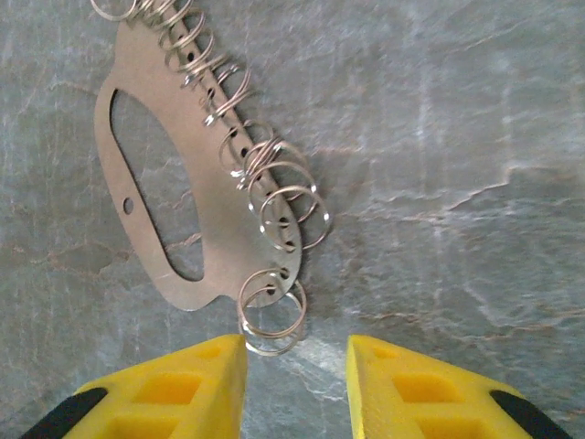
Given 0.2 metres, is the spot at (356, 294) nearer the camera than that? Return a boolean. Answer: True
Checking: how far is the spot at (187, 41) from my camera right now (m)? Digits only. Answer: 0.149
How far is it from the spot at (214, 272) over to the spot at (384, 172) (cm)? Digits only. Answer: 7.7
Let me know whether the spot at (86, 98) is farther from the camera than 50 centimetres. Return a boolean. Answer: False
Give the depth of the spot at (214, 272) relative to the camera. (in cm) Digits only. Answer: 14.2
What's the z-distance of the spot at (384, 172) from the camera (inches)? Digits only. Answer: 4.3
